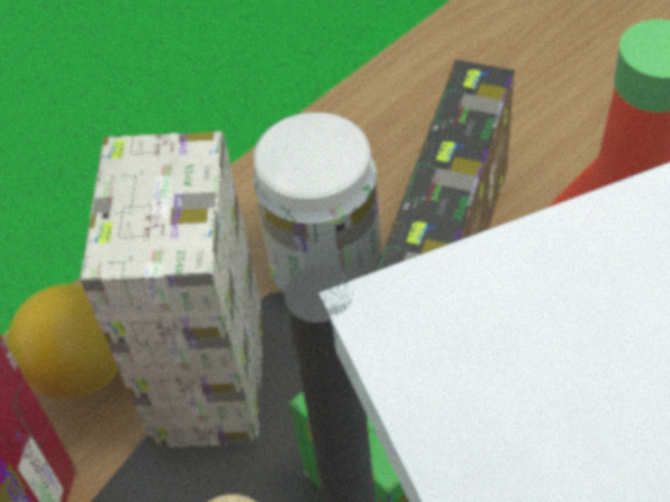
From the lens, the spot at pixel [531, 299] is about 0.299 meters away.
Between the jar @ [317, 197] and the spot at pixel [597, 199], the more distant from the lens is the jar @ [317, 197].
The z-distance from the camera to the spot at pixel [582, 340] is 0.290 meters.
